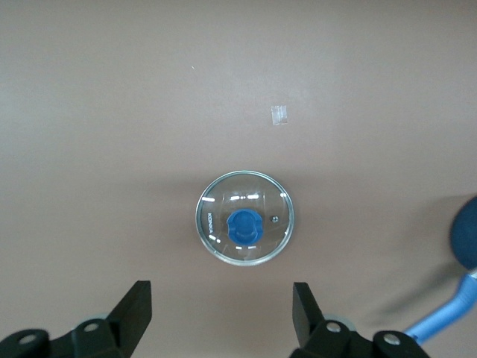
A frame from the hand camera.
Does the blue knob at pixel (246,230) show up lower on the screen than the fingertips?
no
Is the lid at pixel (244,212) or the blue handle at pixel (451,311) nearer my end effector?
lid
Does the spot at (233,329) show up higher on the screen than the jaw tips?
no
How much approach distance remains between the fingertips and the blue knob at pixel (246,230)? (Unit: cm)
29.0
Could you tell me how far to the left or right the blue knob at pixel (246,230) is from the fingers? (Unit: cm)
1.8 to the right
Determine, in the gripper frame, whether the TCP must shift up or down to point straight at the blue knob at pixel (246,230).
down
